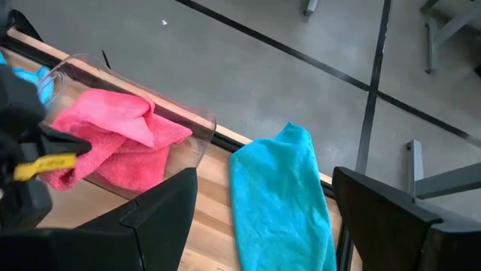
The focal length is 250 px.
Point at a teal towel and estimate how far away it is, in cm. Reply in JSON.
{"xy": [284, 242], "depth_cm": 42.5}
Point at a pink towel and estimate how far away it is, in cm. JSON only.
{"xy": [110, 119], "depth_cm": 39.5}
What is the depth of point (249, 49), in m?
1.79
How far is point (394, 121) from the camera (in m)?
1.81
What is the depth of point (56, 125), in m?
0.36
